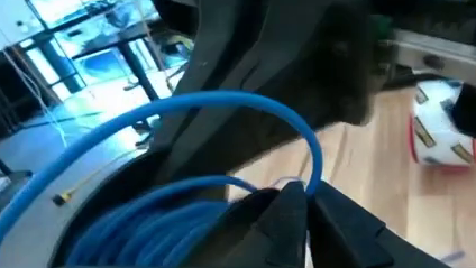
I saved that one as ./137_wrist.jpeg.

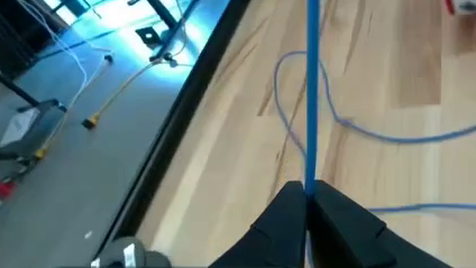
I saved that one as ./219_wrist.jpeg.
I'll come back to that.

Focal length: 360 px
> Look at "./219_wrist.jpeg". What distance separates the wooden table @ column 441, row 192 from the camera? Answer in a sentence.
The wooden table @ column 441, row 192 sits 22.6cm from the camera.
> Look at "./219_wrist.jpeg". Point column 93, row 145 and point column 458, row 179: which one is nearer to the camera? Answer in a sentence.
Depth-wise, of point column 93, row 145 and point column 458, row 179, the nearer is point column 458, row 179.
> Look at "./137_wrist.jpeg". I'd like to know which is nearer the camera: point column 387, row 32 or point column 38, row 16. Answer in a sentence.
Out of point column 387, row 32 and point column 38, row 16, closest to the camera is point column 387, row 32.
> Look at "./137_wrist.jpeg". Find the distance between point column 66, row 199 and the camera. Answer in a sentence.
Point column 66, row 199 appears at a camera distance of 251.6cm.
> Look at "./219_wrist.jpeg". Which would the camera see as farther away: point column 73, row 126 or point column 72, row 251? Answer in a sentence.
Between point column 73, row 126 and point column 72, row 251, the one lying at greater depth is point column 73, row 126.
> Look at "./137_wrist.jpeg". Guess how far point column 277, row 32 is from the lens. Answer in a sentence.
The scene depth at point column 277, row 32 is 11.2cm.
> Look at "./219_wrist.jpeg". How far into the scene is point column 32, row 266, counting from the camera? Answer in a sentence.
The range from the camera to point column 32, row 266 is 182.7cm.
